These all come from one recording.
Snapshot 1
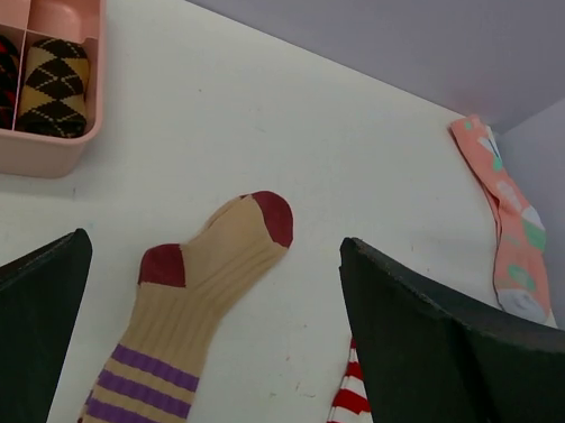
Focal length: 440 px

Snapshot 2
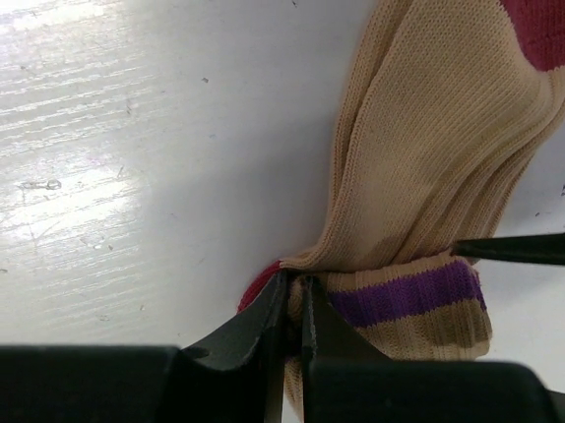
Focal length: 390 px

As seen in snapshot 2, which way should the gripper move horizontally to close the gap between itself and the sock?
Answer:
right
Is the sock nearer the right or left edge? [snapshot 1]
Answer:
left
